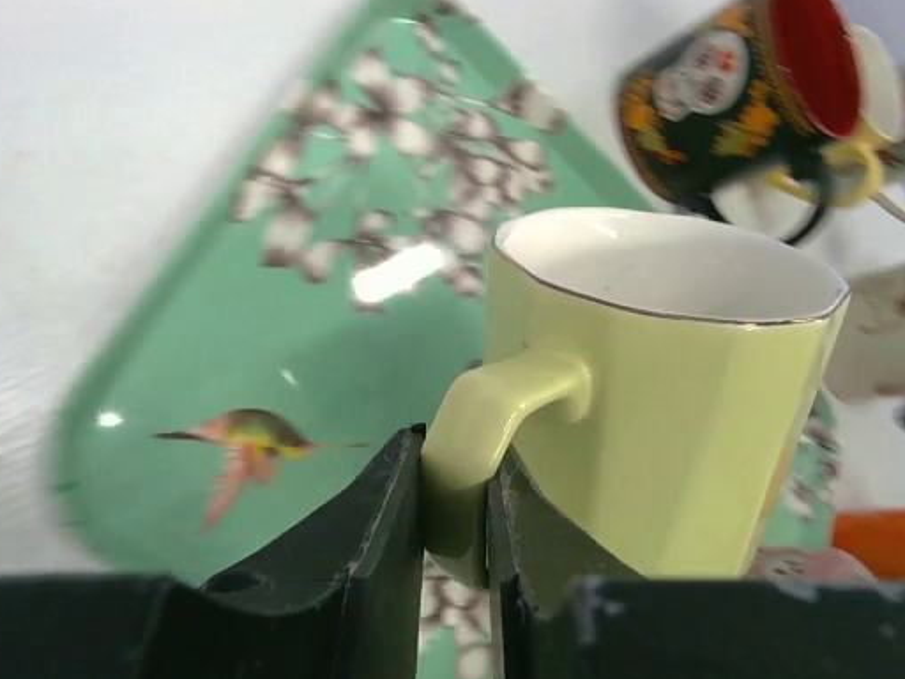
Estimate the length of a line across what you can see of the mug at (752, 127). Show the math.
True span: about 14.2 cm
Endpoints: (654, 191), (855, 61)
Span in the image = sqrt((855 - 654)^2 + (191 - 61)^2) = 239 px
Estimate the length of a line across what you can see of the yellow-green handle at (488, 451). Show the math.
True span: about 4.5 cm
Endpoints: (430, 552), (546, 352)
Span in the image = sqrt((546 - 430)^2 + (552 - 352)^2) = 231 px
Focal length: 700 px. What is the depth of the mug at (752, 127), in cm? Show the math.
Distance = focal length * true span / span in the image = 700 * 14.2 / 239 = 41.6 cm
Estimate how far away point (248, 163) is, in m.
0.280
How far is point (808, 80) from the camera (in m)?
0.437
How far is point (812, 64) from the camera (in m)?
0.434
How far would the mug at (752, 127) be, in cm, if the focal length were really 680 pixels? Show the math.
Distance = focal length * true span / span in the image = 680 * 14.2 / 239 = 40.4 cm
